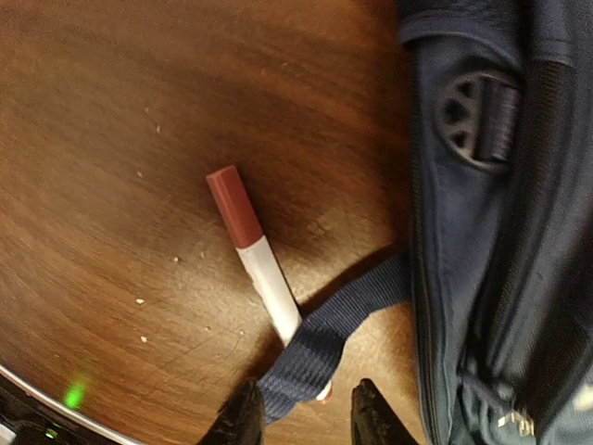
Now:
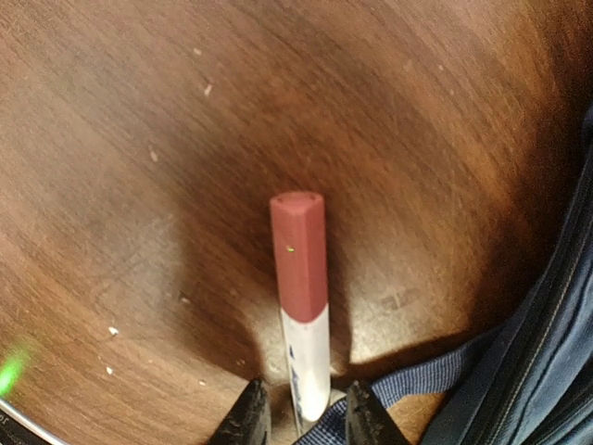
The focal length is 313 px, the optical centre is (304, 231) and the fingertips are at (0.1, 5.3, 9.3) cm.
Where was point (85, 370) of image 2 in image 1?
[127, 345]
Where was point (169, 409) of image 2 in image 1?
[192, 364]
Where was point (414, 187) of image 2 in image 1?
[295, 143]
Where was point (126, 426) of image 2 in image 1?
[167, 395]
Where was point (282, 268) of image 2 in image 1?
[224, 216]
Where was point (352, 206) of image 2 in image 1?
[259, 168]
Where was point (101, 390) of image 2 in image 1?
[141, 362]
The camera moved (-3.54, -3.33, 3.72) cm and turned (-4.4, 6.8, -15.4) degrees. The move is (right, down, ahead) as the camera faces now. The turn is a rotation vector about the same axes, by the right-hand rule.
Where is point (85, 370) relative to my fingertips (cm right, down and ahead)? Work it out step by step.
In image 1: (127, 345)
Lens distortion: too large to triangulate
Estimated depth ≈ 9.3 cm
Right of the camera ≈ -8.5 cm
Down from the camera ≈ 5.4 cm
Offset = (right, down, depth) − fingertips = (-8.5, 5.4, 9.3) − (0.1, 5.3, 9.3) = (-8.6, 0.1, 0.0) cm
Would closing now pinch that exact spot? no
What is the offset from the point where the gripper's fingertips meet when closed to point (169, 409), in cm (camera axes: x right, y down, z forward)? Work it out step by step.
In image 1: (192, 364)
Lens distortion: too large to triangulate
Estimated depth ≈ 10.3 cm
Right of the camera ≈ -5.4 cm
Down from the camera ≈ 7.1 cm
Offset = (right, down, depth) − fingertips = (-5.4, 7.1, 10.3) − (0.1, 5.3, 9.3) = (-5.5, 1.8, 1.0) cm
Would closing now pinch that exact spot? no
